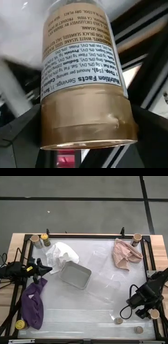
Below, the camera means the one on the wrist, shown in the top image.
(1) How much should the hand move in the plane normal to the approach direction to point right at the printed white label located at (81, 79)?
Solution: Correction is 0.2 inches to the left and 1.1 inches up.
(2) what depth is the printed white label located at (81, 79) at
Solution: Around 3.3 inches.
